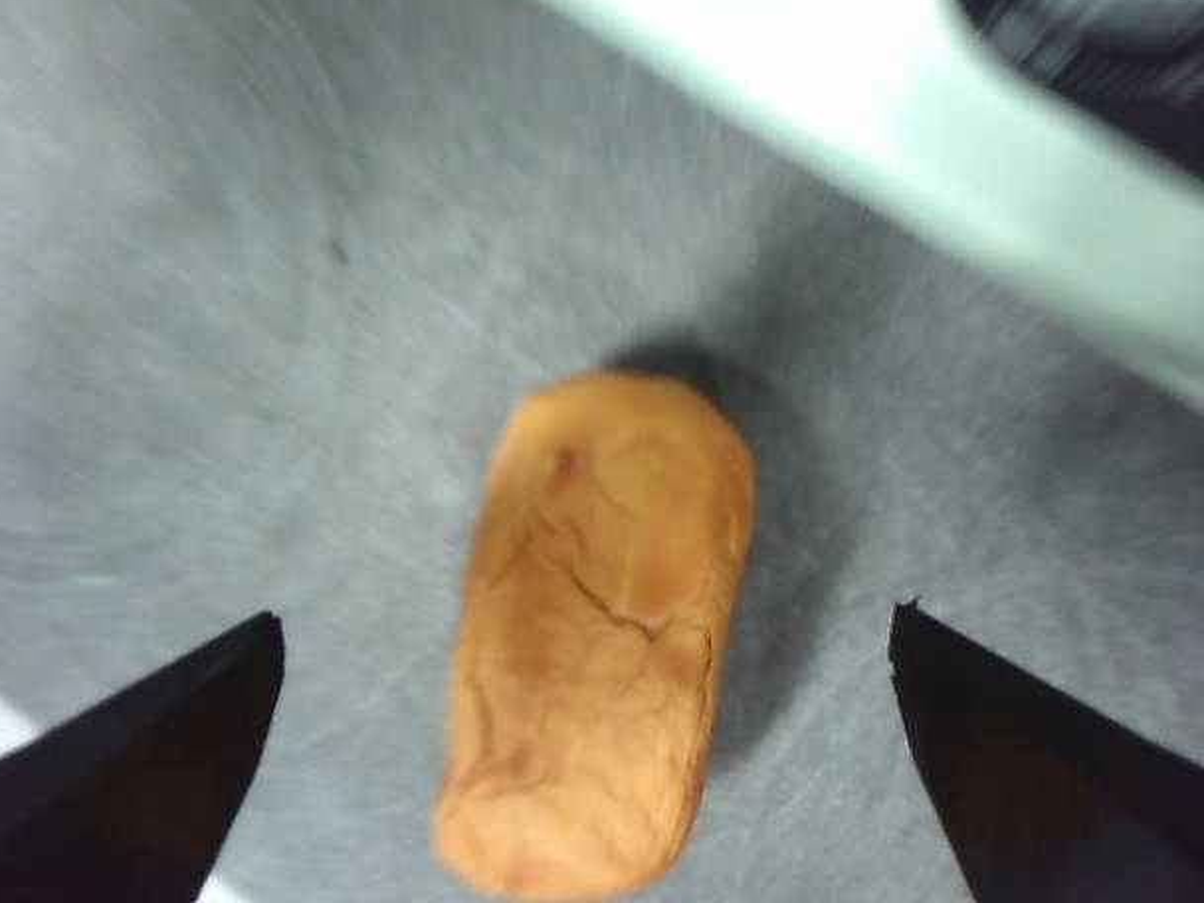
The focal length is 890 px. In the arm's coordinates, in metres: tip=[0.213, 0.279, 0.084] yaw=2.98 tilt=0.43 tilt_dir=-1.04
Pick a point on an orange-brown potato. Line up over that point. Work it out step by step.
Orange-brown potato: pixel (612, 535)
Going straight down, the gripper lands at: (615, 616)
Offset right in the image ≈ -0.001 m
Offset up in the image ≈ 0.012 m
Image right, in the arm's axes = (cos(yaw), sin(yaw)) = (cos(2.98), sin(2.98)) = (-0.987, 0.161)
Image up, in the arm's axes = (-sin(yaw), cos(yaw)) = (-0.161, -0.987)
Move = offset right × image right + offset up × image up = -0.001 × (-0.987, 0.161) + 0.012 × (-0.161, -0.987) = (-0.001, -0.012) m
Goal = tip + move = (0.213, 0.279) + (-0.001, -0.012) = (0.212, 0.267) m
Distance to move = √((-0.001)² + (-0.012)²) = 0.012 m
Already lined up (within 0.02 m)? 0.012 < 0.02, so yes
